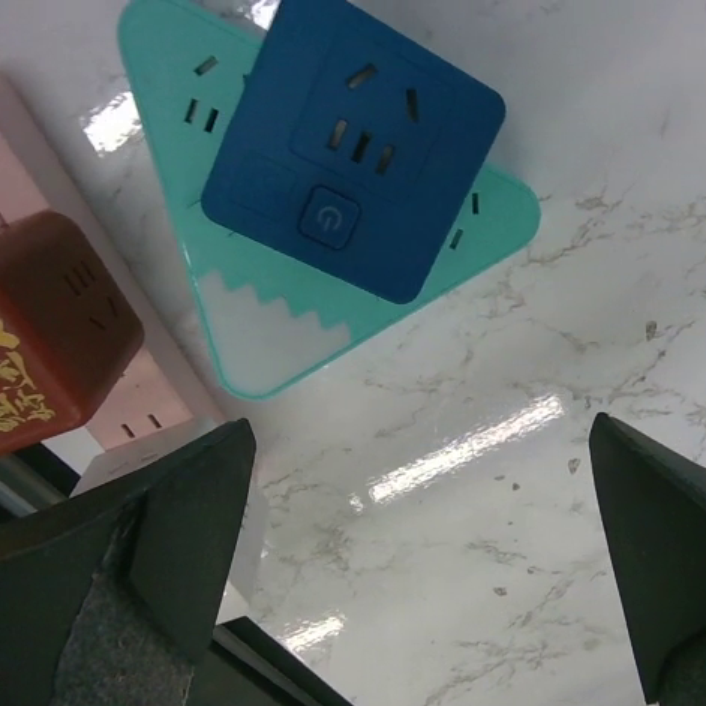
Prompt: Align with the blue square socket at (350, 149): left or right?
Response: left

Prompt: how far do I still have to push forward to be even with the blue square socket at (350, 149)
Measure in centimetres. Number only.
Response: 4.8

